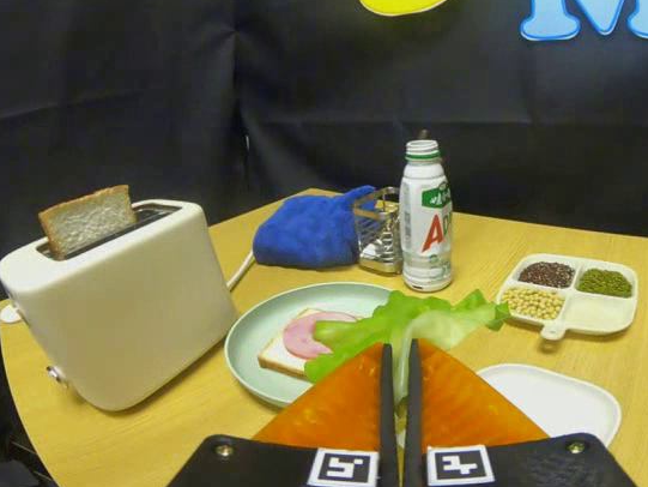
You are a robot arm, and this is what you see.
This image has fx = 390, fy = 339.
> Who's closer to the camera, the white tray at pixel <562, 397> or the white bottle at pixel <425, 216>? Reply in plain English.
Of the white tray at pixel <562, 397> and the white bottle at pixel <425, 216>, the shallower in depth is the white tray.
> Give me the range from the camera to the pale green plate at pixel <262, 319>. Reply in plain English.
The pale green plate at pixel <262, 319> lies at roughly 44.4 centimetres from the camera.
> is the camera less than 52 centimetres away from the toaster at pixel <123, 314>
Yes
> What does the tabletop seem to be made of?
The tabletop seems to be made of light-coloured wood or a wood-look material.
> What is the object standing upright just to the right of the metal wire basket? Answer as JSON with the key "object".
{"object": "bottle"}
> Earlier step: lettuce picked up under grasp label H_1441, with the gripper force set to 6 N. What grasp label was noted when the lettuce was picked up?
H_1441
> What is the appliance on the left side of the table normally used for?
Toasting bread
